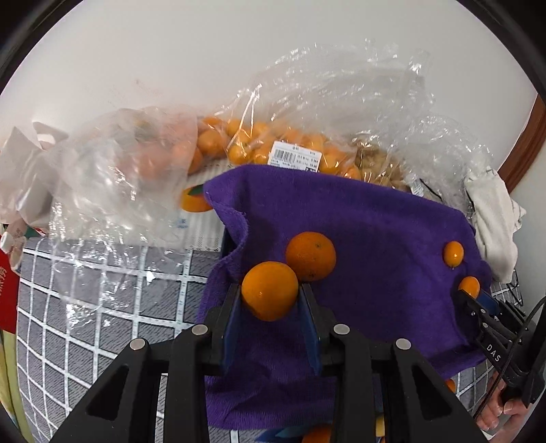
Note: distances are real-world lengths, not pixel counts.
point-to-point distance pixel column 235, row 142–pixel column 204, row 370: 22.8 centimetres
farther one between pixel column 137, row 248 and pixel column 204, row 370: pixel column 137, row 248
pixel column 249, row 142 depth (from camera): 22.5 centimetres
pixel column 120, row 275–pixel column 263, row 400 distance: 15.5 centimetres
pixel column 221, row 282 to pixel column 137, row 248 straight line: 9.6 centimetres
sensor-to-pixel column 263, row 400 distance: 11.2 centimetres
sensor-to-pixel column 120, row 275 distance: 15.0 centimetres
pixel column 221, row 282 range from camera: 13.1 centimetres
